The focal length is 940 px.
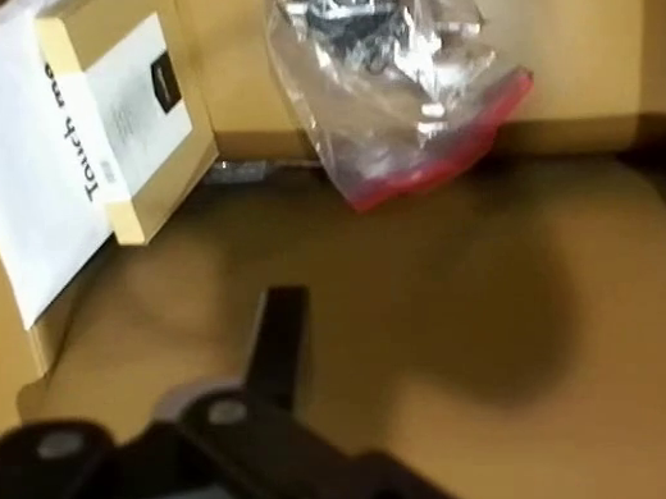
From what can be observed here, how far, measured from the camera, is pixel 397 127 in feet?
2.682

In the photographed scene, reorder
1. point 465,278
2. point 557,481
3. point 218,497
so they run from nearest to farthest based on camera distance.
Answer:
point 218,497, point 557,481, point 465,278

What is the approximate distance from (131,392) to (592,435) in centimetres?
36.8

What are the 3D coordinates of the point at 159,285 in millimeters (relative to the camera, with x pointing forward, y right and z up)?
(874, -158, -33)

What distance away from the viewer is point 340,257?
2.858 ft

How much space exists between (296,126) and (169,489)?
0.852 metres

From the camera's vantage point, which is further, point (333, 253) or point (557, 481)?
point (333, 253)

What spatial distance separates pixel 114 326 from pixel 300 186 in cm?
23.8

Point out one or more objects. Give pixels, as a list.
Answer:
- clear plastic bag (338, 65)

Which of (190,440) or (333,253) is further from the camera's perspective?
(333,253)

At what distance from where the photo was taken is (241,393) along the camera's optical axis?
0.395 ft

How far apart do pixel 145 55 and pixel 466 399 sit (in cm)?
41.9

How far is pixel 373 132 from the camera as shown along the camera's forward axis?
809mm

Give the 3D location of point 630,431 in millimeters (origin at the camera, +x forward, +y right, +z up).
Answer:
(687, 221, -136)

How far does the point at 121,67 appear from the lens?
2.698 ft

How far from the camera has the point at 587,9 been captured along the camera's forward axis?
0.858 meters

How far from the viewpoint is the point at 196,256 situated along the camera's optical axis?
0.898 m

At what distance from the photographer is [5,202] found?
0.731 m
